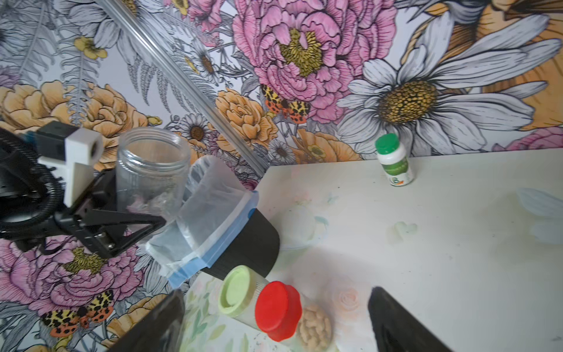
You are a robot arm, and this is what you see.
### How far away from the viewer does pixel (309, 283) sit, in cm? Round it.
42

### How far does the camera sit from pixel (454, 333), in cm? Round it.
25

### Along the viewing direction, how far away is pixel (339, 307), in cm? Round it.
35

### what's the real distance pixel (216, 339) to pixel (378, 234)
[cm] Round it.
44

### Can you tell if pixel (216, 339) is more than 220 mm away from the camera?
Yes.

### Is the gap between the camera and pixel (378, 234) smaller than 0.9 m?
Yes.

